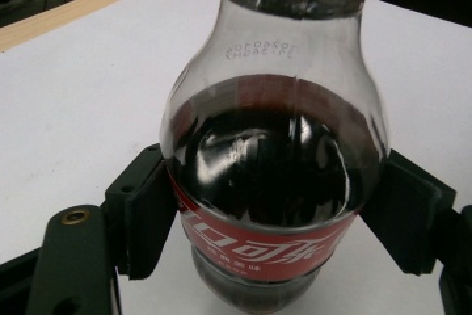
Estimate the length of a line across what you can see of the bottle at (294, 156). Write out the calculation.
Physical size ~ 6.4 cm
Opposite edges: (164, 156), (386, 156)
Apparent size = 386 - 164 = 222 px
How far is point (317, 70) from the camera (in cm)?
6.7
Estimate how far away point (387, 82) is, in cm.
29.0
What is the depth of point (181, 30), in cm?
33.9
